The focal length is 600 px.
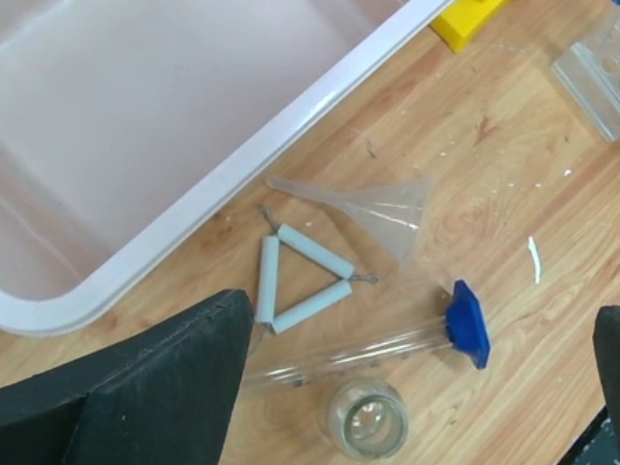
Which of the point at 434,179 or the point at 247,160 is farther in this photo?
the point at 434,179

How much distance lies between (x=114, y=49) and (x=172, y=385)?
0.35 meters

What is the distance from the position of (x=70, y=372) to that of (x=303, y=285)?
0.977ft

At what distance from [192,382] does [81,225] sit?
11.62 inches

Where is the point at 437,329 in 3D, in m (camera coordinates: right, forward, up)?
(0.087, 0.397, -0.066)

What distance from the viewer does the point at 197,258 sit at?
15.60 inches

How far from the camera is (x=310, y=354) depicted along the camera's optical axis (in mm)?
389

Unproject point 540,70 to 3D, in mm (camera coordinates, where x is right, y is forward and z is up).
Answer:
(174, 432, 124)

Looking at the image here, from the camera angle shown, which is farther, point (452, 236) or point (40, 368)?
point (452, 236)

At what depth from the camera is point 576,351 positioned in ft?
1.32

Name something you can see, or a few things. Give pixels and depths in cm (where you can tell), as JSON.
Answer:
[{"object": "little clear beaker", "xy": [365, 417]}, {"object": "white triangle", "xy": [296, 279], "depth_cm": 39.6}, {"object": "clear funnel", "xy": [379, 208]}]

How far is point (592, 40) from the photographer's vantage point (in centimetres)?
43.4

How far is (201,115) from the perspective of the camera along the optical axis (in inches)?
15.99

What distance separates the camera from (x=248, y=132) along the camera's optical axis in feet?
1.33

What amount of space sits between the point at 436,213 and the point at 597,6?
0.22m

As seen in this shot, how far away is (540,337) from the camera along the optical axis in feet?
1.32

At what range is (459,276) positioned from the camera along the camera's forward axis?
404 millimetres
